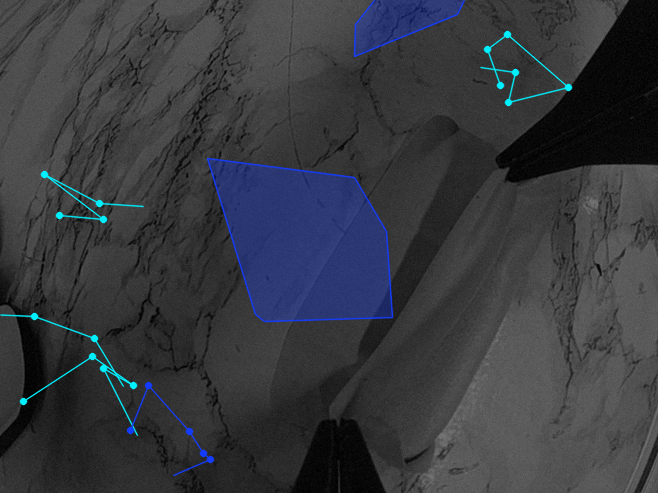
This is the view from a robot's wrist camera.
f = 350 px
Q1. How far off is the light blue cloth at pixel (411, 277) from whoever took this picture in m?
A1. I'd estimate 0.125 m.

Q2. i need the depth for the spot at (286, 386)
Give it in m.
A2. Looks like 0.118 m.

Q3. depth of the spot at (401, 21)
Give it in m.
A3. Depth: 0.157 m.

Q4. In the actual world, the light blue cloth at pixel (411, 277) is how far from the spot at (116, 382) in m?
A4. Close to 0.127 m.

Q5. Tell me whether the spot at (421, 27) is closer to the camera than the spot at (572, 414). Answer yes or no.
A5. No

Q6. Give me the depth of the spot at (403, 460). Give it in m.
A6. The depth is 0.111 m.

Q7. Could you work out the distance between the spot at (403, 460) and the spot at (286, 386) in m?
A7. roughly 0.052 m

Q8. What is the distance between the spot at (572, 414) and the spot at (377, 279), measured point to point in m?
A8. 0.103 m or so.

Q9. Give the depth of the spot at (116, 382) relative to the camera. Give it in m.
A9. About 0.117 m.

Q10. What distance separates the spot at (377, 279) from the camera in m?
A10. 0.126 m or so.

